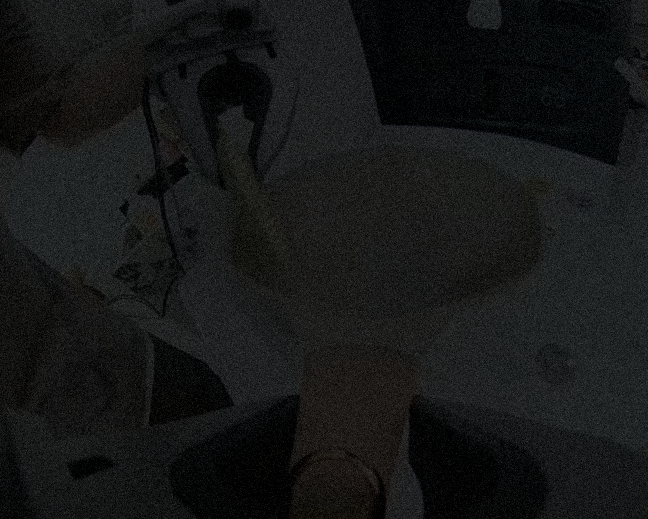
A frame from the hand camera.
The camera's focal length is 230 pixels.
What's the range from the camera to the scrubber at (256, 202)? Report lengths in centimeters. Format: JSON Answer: {"estimate_cm": 13.3}
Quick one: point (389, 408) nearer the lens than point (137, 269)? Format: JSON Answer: {"estimate": true}
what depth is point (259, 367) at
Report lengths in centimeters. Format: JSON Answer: {"estimate_cm": 19.3}
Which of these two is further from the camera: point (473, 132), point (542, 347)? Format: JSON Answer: {"estimate": "point (473, 132)"}
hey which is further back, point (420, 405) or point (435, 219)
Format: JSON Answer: {"estimate": "point (435, 219)"}
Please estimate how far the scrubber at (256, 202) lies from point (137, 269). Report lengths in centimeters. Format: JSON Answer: {"estimate_cm": 60.5}
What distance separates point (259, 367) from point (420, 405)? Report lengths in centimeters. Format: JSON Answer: {"estimate_cm": 15.0}
